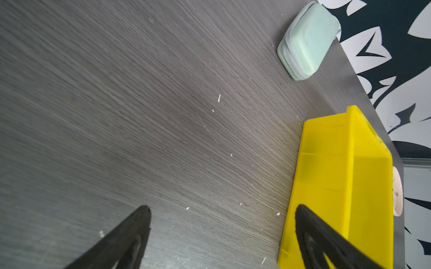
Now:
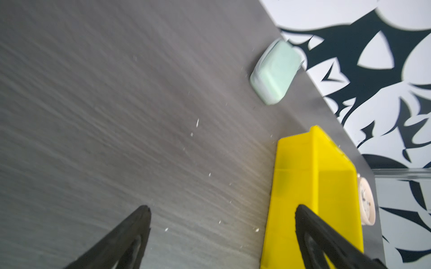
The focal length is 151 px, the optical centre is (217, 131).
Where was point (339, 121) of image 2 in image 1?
[372, 103]
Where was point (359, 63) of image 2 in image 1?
[409, 33]
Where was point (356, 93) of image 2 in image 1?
[397, 71]
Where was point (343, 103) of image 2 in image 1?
[380, 82]
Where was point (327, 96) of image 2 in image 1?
[360, 74]
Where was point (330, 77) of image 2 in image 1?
[367, 51]
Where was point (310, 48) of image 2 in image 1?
[347, 14]
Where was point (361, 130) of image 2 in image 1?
[397, 114]
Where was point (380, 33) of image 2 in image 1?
out of view
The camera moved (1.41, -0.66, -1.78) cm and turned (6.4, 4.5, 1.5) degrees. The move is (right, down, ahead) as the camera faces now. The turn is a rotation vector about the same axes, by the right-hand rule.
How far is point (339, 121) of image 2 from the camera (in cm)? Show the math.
Same point in image 1: (372, 103)
Lens distortion: small
Without the rotation = (372, 103) rotated by (-6.4, -4.5, -1.5) degrees = (347, 118)
Disparity in x = 347 − 339 = 8 px, too small to triangulate
Depth by eye ≈ 59.0 cm
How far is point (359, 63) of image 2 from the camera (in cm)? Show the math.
Same point in image 1: (409, 33)
Lens distortion: small, but non-square pixels can throw off triangulation
Depth by eye ≈ 43.2 cm
